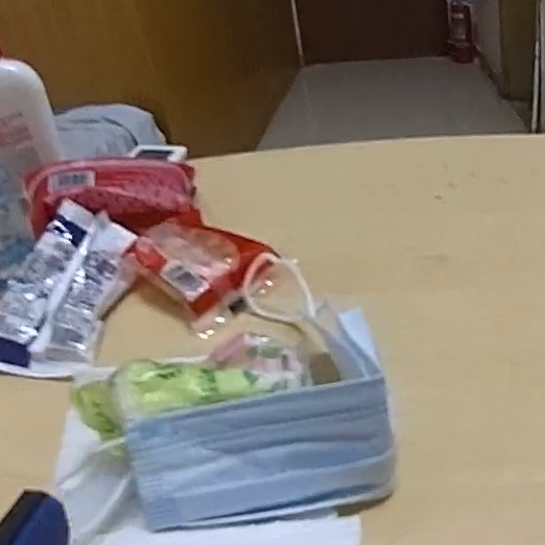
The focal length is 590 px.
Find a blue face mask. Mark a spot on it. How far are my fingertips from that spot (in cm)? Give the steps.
Where the fingertips would meet: pixel (316, 489), depth ≈ 12.9 cm
Blue face mask: pixel (318, 447), depth ≈ 19.3 cm
Ahead = object depth - fingertip depth = 19.3 - 12.9 = 6.4 cm
Right of the fingertips ≈ 0.1 cm
Down from the fingertips ≈ 0.3 cm
Straight-line distance = √(ahead² + right² + down²) = √(6.4² + 0.1² + 0.3²) = 6.4 cm
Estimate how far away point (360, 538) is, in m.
0.194
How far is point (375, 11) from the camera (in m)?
3.543
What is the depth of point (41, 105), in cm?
38.1
